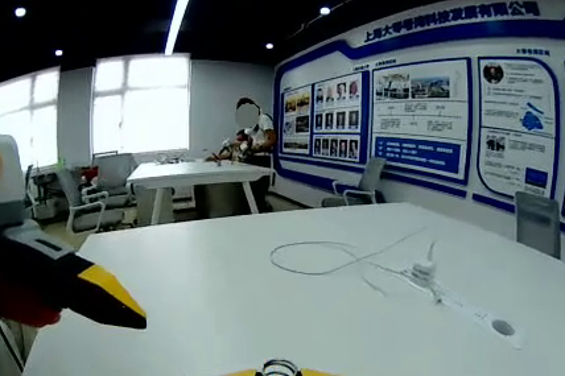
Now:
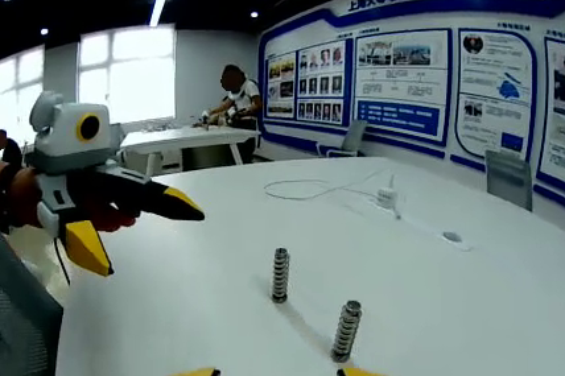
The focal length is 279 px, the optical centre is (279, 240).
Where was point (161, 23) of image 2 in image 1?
[176, 52]
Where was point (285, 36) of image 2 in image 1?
[301, 68]
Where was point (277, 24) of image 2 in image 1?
[293, 56]
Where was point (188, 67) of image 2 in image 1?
[202, 98]
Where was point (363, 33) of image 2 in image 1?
[380, 65]
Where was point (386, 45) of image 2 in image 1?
[403, 77]
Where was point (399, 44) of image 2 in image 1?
[417, 76]
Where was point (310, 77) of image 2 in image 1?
[326, 111]
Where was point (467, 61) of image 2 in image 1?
[488, 92]
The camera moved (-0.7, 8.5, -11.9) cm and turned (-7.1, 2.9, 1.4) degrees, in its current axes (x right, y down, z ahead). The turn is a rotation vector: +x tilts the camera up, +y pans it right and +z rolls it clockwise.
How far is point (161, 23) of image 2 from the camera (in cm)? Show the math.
In image 1: (176, 52)
Lens distortion: too large to triangulate
Estimated depth ~ 320.2 cm
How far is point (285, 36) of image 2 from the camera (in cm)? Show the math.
In image 1: (301, 68)
Lens distortion: too large to triangulate
Estimated depth ~ 338.2 cm
